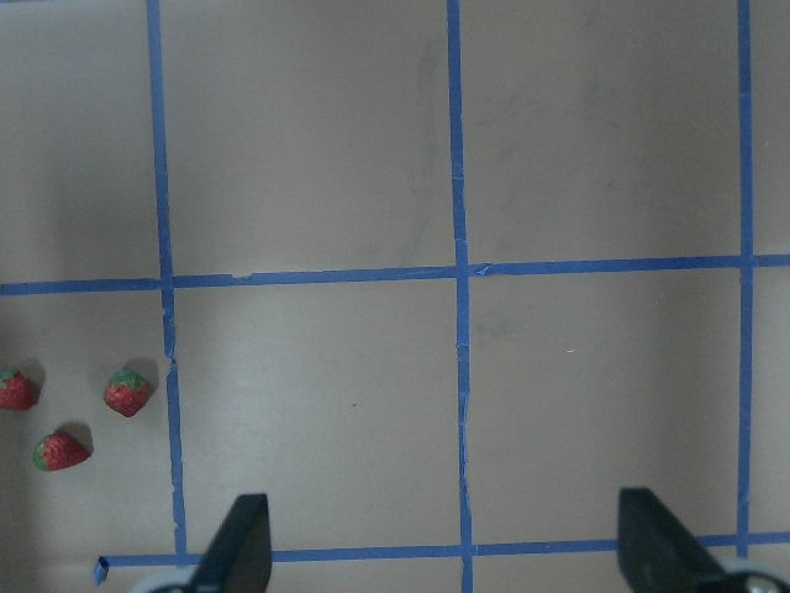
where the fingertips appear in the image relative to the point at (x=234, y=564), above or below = above
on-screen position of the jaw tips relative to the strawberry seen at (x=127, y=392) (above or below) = below
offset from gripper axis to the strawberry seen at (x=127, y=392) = left 22.6 centimeters; down 4.6 centimeters
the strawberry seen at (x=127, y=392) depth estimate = 45.0 centimeters
